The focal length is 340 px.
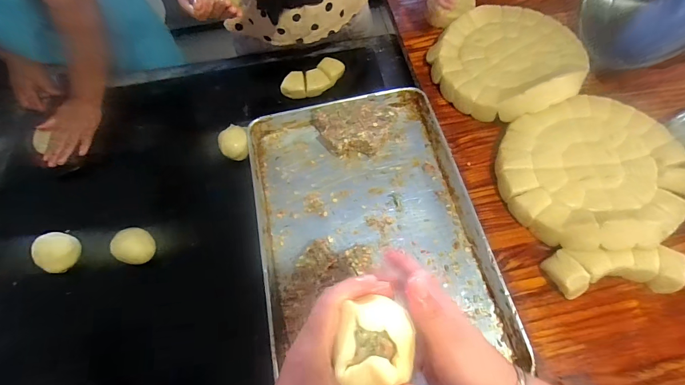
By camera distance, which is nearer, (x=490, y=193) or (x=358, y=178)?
(x=490, y=193)

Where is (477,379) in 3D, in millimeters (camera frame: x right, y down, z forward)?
(103, 143, 261)

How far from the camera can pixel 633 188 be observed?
616mm

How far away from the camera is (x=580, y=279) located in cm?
54.7

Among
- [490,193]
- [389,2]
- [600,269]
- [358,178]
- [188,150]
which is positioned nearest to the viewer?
[600,269]

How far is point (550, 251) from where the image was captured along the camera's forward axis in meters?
0.619

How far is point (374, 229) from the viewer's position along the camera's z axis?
67.9 centimetres

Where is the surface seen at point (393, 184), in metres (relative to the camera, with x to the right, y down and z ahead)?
(0.108, -0.018, 0.726)

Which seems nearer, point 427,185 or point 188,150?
point 427,185

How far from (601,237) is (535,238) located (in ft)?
0.314

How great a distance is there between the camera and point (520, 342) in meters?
0.552

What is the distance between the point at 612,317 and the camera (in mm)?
555

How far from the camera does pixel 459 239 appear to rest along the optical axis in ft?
2.174

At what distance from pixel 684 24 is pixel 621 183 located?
376 millimetres

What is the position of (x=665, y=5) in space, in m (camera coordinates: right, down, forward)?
(0.699, -0.404, 0.743)

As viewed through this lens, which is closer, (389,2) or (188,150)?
(188,150)

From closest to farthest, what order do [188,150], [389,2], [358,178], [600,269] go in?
[600,269] → [358,178] → [188,150] → [389,2]

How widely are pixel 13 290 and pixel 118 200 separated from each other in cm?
24.7

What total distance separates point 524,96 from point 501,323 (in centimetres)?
43.1

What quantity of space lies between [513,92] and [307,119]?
17.04 inches

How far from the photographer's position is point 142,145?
81.2cm

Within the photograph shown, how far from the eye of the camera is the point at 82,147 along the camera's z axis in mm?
773

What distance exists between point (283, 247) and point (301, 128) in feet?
0.916
